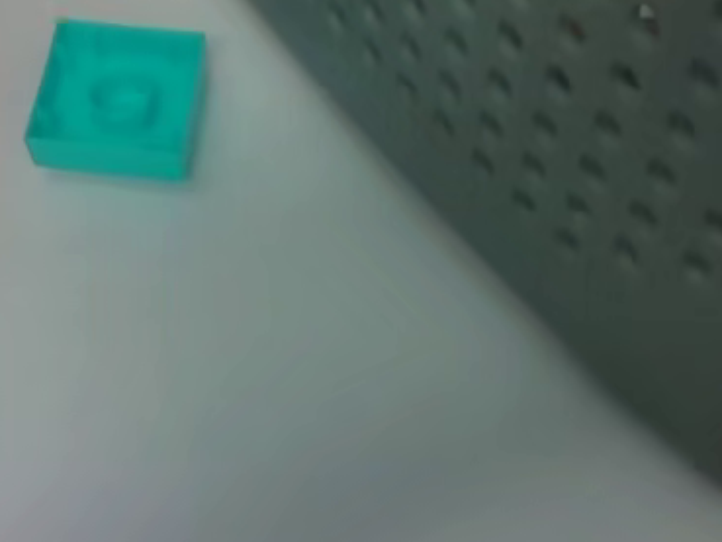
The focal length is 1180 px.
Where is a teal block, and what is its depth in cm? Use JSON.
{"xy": [118, 100], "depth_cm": 24.2}
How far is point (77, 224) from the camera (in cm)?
24.0
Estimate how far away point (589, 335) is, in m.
0.197
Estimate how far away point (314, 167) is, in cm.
24.6
